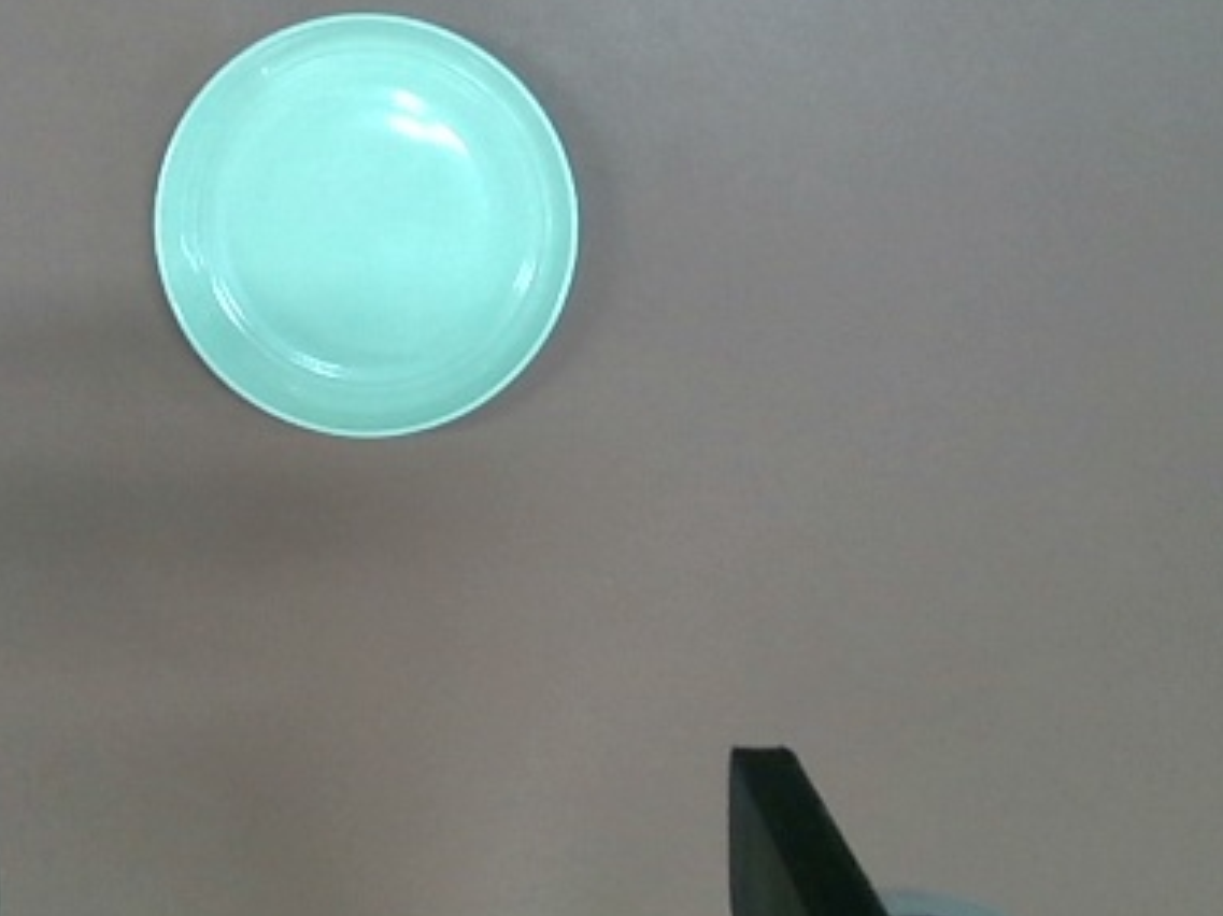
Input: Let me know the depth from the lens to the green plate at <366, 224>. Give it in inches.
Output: 24 in
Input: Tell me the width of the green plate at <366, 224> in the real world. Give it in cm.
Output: 20 cm
